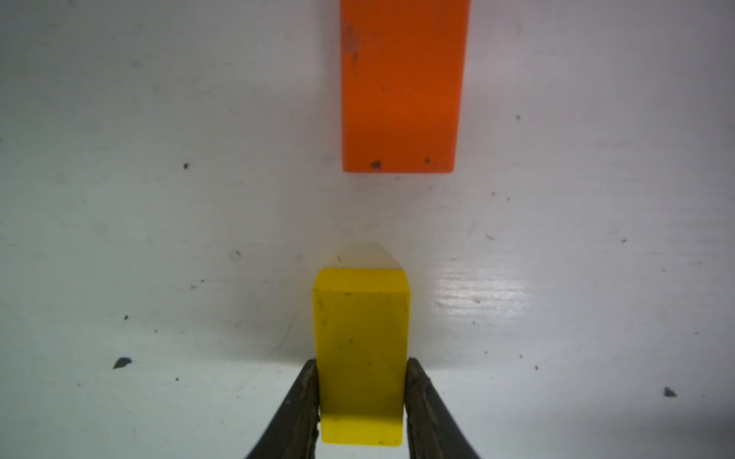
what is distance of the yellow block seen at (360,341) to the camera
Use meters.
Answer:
about 0.08 m
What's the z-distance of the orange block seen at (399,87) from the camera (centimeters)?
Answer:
about 6 cm
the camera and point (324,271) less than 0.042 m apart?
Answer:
nope
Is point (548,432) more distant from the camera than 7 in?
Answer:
nope
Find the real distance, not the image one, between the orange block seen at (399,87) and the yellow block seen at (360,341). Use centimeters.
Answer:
about 7 cm
